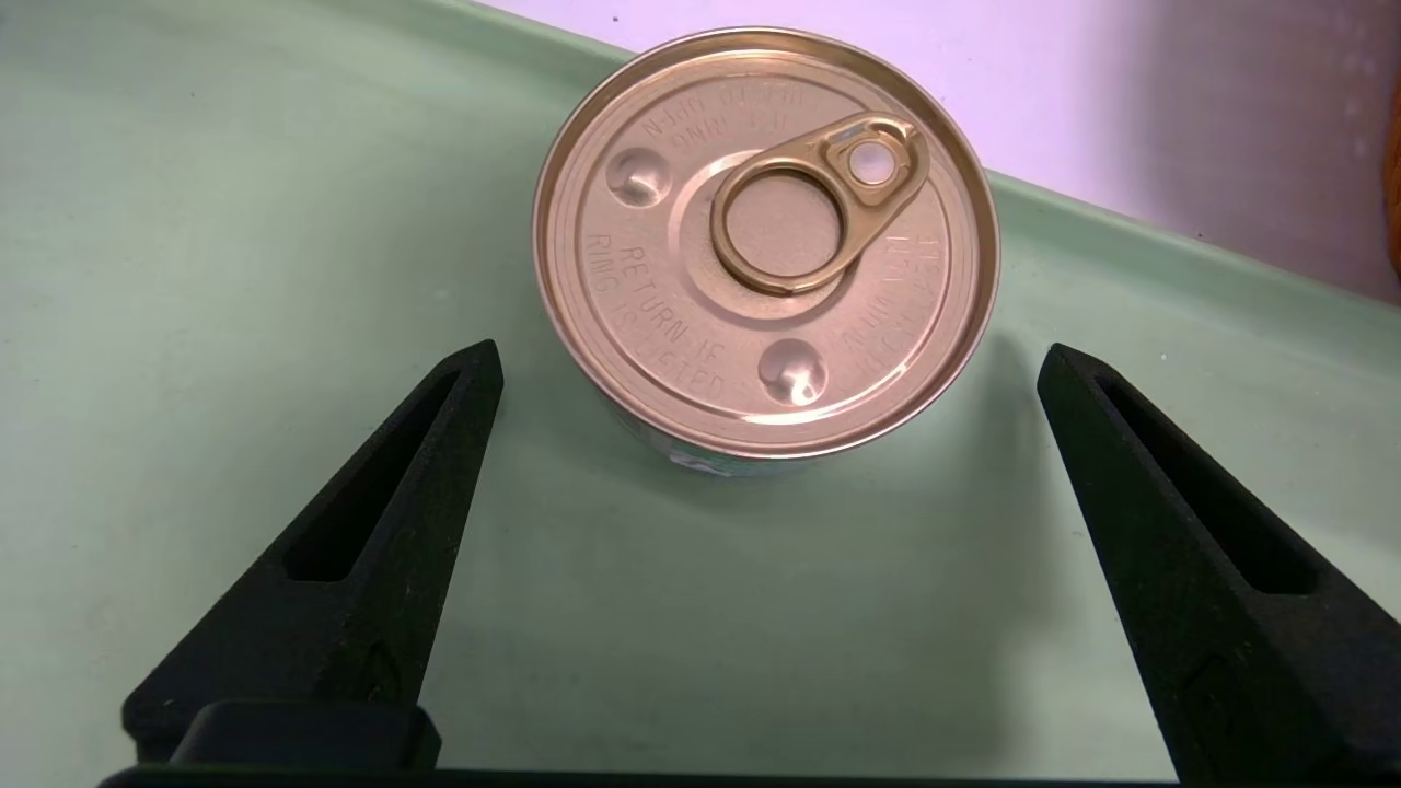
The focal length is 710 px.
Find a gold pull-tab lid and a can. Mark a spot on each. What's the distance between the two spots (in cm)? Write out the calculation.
Gold pull-tab lid: at (814, 154), depth ≈ 10.2 cm
Can: at (766, 228), depth ≈ 10.1 cm
Difference in the image plane ≈ 1.3 cm
Depth difference = 10.2 - 10.1 = 0.1 cm
Total distance = √(difference in the image plane² + depth difference²) = √(1.3² + 0.1²) = 1.3 cm
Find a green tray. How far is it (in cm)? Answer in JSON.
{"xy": [838, 620], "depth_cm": 12.2}
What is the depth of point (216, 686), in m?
0.06
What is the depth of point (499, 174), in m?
0.14
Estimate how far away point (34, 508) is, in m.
0.12
